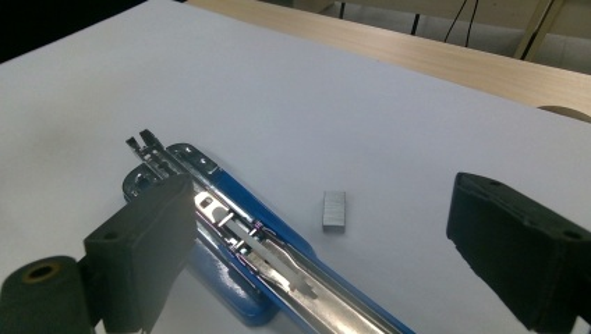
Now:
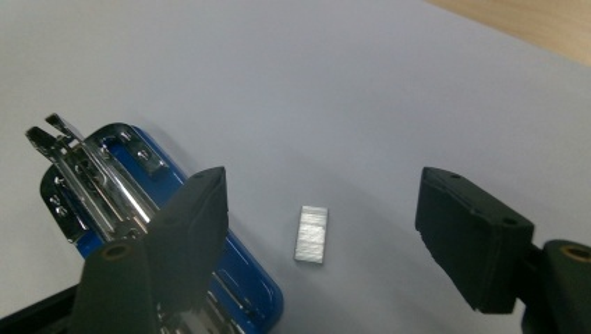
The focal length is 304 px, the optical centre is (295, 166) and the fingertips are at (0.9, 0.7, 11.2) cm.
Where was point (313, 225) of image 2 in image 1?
[335, 202]
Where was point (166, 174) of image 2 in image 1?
[221, 173]
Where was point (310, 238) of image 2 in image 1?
[333, 210]
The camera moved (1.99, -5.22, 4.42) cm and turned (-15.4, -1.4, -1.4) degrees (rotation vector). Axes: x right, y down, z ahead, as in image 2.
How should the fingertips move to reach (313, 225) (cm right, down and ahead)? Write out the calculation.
Same point in image 1: (335, 202)
Lens distortion: small
Without the rotation = (335, 202) rotated by (15.4, 1.4, 1.4) degrees = (343, 121)
Parallax in y = 121 − 225 = -104 px
Pixels from centre = 121 − 166 = -45 px
Depth = (focal length × move down − pixels from centre × move ahead) / parallax = (304 × (-5.22) − (-45) × 4.42) / (-104) = (-1586.88 − (-198.9)) / (-104) = -1387.98 / (-104) = 13.3 cm
Right of the camera = (x − centre x) × depth / focal length = (313 − 295) × 13.3 / 304 = 0.8 cm
Down from the camera = (y − centre y) × depth / focal length = (225 − 166) × 13.3 / 304 = 2.6 cm
From the fingertips = (right, down, depth) − fingertips = (0.8, 2.6, 13.3) − (0.9, 0.7, 11.2) = (-0.1, 1.9, 2.1) cm
Would the fingertips close on that exact spot? no
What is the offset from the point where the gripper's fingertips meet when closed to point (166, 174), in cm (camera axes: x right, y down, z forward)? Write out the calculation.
Same point in image 1: (221, 173)
Lens distortion: small
Without the rotation = (221, 173) rotated by (15.4, 1.4, 1.4) degrees = (228, 88)
Parallax in y = 88 − 174 = -86 px
Pixels from centre = 88 − 166 = -78 px
Depth = (focal length × move down − pixels from centre × move ahead) / parallax = (304 × (-5.22) − (-78) × 4.42) / (-86) = (-1586.88 − (-344.76)) / (-86) = -1242.12 / (-86) = 14.4 cm
Right of the camera = (x − centre x) × depth / focal length = (166 − 295) × 14.4 / 304 = -6.1 cm
Down from the camera = (y − centre y) × depth / focal length = (174 − 166) × 14.4 / 304 = 0.4 cm
From the fingertips = (right, down, depth) − fingertips = (-6.1, 0.4, 14.4) − (0.9, 0.7, 11.2) = (-7.0, -0.3, 3.2) cm
Would the fingertips close on that exact spot? no
